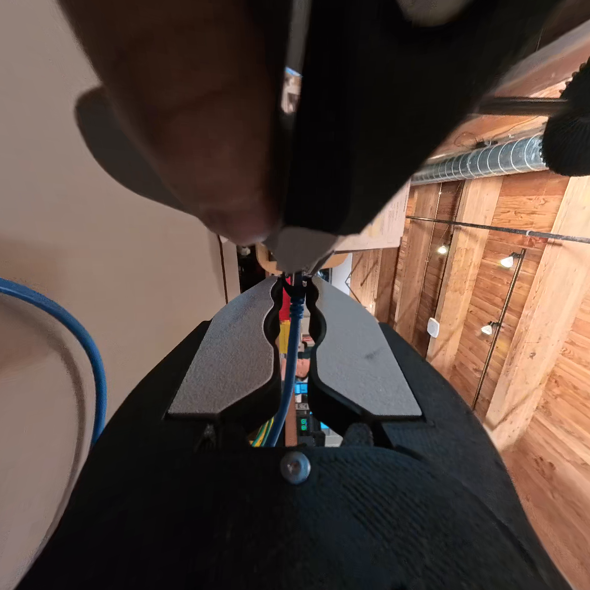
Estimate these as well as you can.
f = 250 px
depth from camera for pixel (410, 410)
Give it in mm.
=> 65 mm.
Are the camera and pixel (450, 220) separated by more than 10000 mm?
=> No.
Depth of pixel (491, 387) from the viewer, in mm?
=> 3205 mm.
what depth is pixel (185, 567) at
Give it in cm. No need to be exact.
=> 4 cm.
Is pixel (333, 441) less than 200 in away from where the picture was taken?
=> Yes.
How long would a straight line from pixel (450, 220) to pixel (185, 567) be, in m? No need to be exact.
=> 4.84 m.
